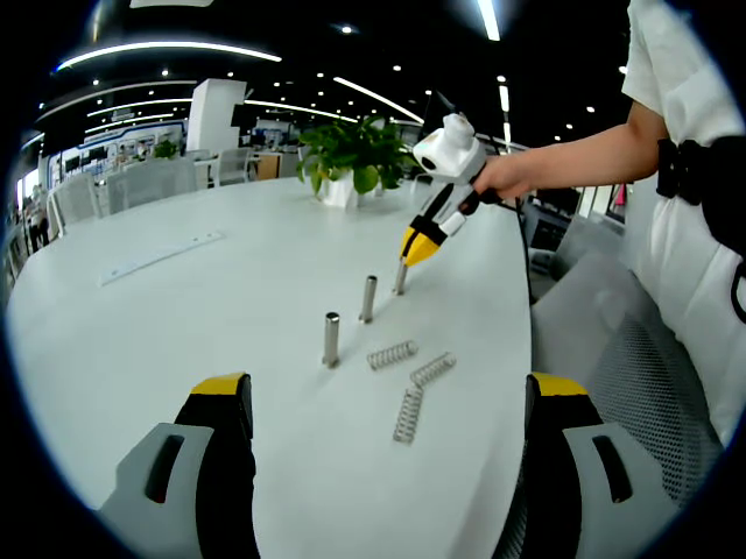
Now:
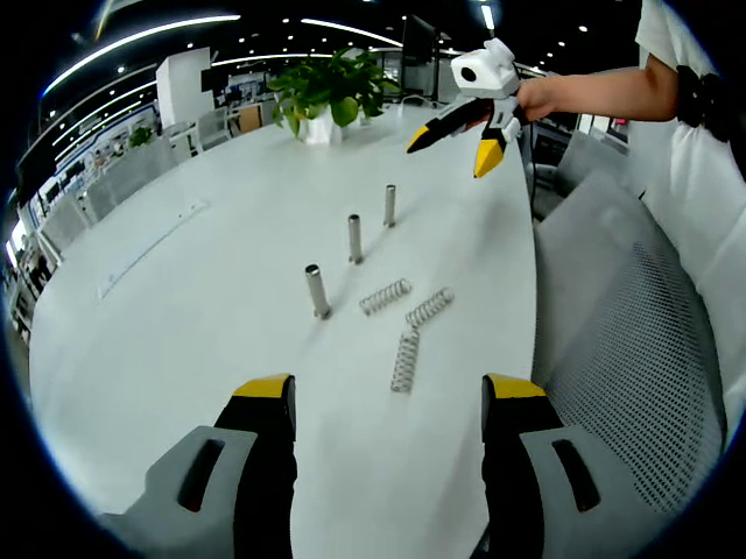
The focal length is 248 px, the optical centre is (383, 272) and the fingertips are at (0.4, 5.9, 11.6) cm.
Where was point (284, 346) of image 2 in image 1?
[290, 383]
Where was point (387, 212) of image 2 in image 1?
[398, 281]
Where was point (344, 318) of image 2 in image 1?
[351, 369]
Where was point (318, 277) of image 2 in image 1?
[337, 325]
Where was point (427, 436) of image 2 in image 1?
[427, 484]
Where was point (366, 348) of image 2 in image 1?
[371, 400]
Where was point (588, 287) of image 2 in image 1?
[579, 364]
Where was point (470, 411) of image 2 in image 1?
[480, 462]
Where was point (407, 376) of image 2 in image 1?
[409, 426]
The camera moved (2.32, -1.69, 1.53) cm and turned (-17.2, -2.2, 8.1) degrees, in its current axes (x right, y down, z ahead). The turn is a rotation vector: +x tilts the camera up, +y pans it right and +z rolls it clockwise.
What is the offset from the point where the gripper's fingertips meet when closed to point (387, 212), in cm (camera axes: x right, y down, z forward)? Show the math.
Match in image 1: (398, 281)
Lens distortion: small
With the camera's turn undone = (398, 281) rotated by (17.2, 2.2, -8.1) degrees = (404, 202)
Parallax in x = 404 − 387 = 17 px
Pixels from centre = 404 − 383 = 21 px
Depth = (focal length × move right − pixels from centre × move ahead) / parallax = (248 × 2.32 − 21 × 1.53) / 17 = (575.36 − 32.13) / 17 = 543.23 / 17 = 32.0 cm
Right of the camera ≈ 0.6 cm
Down from the camera ≈ -7.9 cm
Offset = (right, down, depth) − fingertips = (0.6, -7.9, 32.0) − (0.4, 5.9, 11.6) = (0.2, -13.8, 20.4) cm
Between the fingers? no
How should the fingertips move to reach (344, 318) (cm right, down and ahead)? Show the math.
Match in image 1: (351, 369)
Lens distortion: small
With the camera's turn undone = (351, 369) rotated by (17.2, 2.2, -8.1) degrees = (370, 293)
Parallax in x = 370 − 344 = 26 px
Pixels from centre = 370 − 383 = -13 px
Depth = (focal length × move right − pixels from centre × move ahead) / parallax = (248 × 2.32 − (-13) × 1.53) / 26 = (575.36 − (-19.89)) / 26 = 595.25 / 26 = 22.9 cm
Right of the camera ≈ -3.7 cm
Down from the camera ≈ 4.4 cm
Offset = (right, down, depth) − fingertips = (-3.7, 4.4, 22.9) − (0.4, 5.9, 11.6) = (-4.1, -1.5, 11.3) cm
Between the fingers? no
